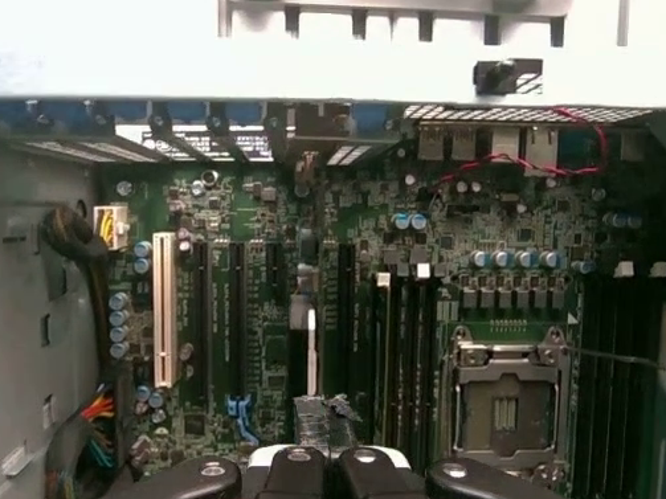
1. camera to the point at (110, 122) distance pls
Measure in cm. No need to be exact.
~18 cm
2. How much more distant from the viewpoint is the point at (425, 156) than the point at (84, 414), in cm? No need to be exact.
~4 cm
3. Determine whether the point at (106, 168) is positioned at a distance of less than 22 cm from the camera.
no
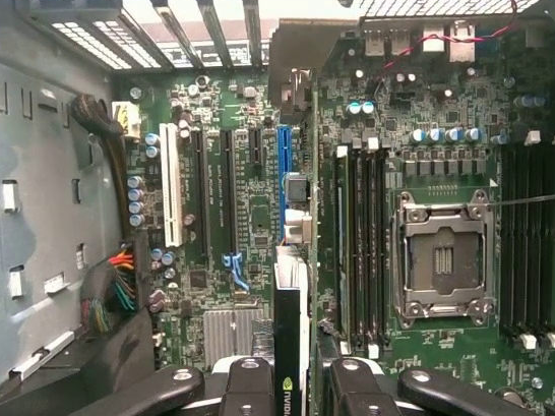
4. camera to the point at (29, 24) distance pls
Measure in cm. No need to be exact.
~19 cm
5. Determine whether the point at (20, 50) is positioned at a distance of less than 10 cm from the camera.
no
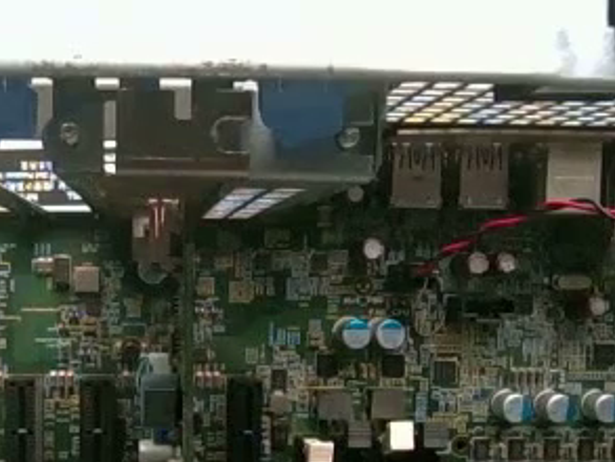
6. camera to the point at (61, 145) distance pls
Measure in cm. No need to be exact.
~12 cm
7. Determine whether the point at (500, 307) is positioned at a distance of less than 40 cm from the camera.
yes
